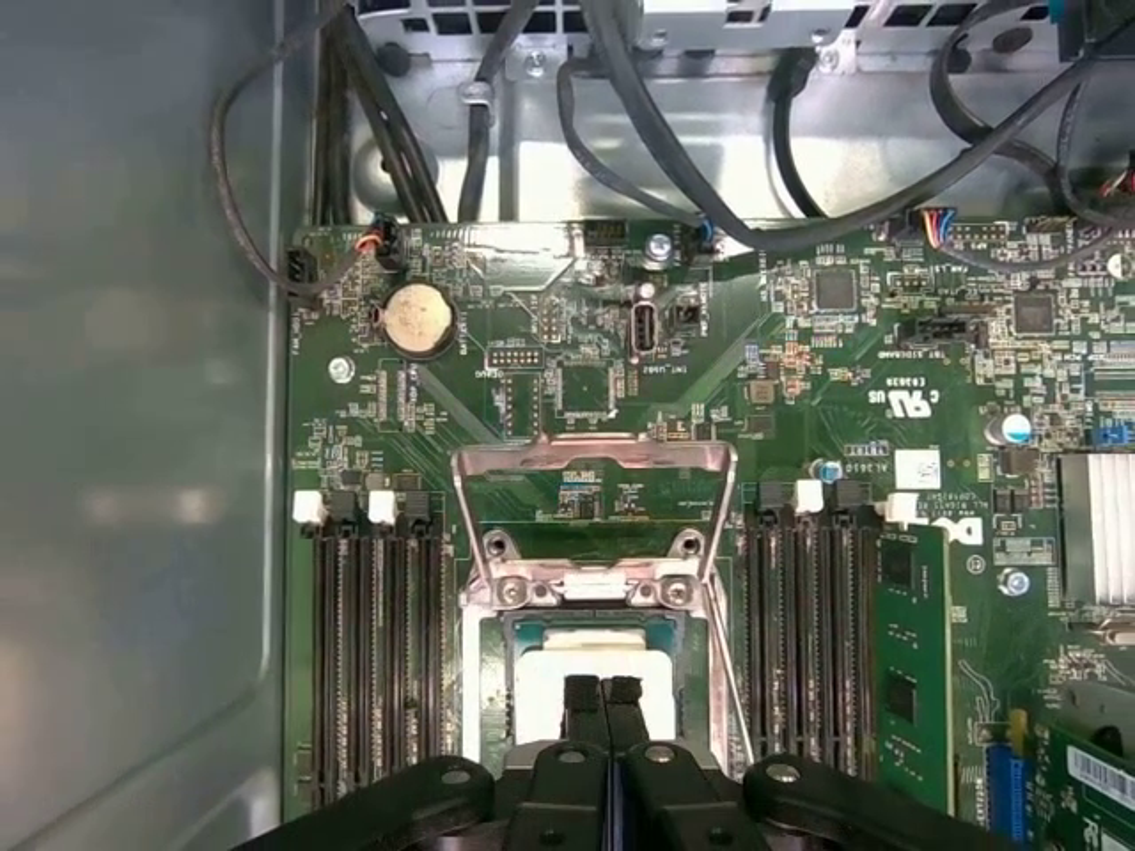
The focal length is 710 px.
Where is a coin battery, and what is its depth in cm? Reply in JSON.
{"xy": [421, 318], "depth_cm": 20.3}
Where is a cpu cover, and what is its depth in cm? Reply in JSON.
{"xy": [594, 465], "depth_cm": 20.5}
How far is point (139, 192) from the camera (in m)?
0.141
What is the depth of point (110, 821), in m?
0.134
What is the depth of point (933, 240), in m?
0.189
